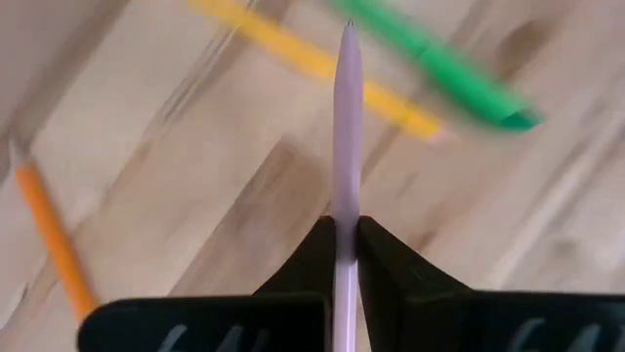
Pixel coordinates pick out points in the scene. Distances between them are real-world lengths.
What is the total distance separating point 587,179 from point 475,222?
61 mm

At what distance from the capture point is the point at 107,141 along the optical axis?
142 millimetres

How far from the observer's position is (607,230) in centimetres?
16.0

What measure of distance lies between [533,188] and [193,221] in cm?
16.5

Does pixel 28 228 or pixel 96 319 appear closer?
pixel 96 319

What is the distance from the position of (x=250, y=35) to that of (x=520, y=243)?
0.539 ft

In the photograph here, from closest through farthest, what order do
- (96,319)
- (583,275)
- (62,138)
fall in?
(96,319), (62,138), (583,275)

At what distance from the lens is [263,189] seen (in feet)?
0.485

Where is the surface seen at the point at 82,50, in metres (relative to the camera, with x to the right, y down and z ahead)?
(-0.103, -0.056, 0.138)

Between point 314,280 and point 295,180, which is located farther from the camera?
point 295,180

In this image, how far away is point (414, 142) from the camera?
5.92 inches

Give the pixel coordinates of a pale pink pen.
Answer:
[347,128]

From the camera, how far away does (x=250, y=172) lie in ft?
0.482

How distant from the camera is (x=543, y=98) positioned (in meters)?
0.152

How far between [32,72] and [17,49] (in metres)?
0.011

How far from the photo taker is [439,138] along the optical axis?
0.494ft

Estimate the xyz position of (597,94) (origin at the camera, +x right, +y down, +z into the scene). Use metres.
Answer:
(0.136, -0.041, 0.154)

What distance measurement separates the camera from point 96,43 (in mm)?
138
